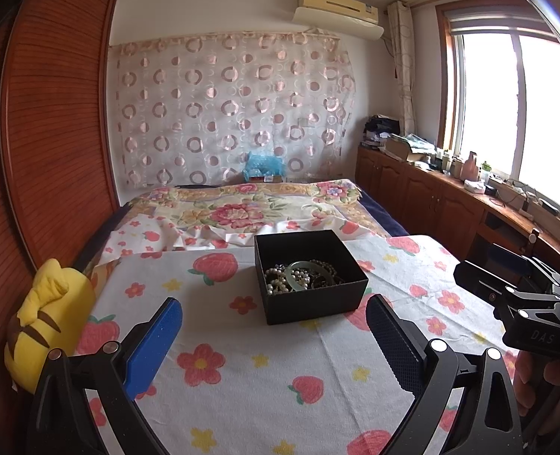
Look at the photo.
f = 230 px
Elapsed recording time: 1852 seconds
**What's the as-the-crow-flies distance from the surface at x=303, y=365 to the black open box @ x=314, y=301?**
About 7.7 cm.

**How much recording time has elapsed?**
The elapsed recording time is 1852 seconds.

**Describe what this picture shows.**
A gripper's black and blue fingers reach over a bed covered in flower and strawberry print cloth, where a black open box holds beads and bangles, with a curtain behind and a wooden counter by a window on the right.

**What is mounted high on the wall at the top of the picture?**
An air conditioner unit

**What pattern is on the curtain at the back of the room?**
The curtain has a pattern of rings or circles on it.

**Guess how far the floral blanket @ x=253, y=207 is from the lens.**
The floral blanket @ x=253, y=207 sits about 123.5 cm away.

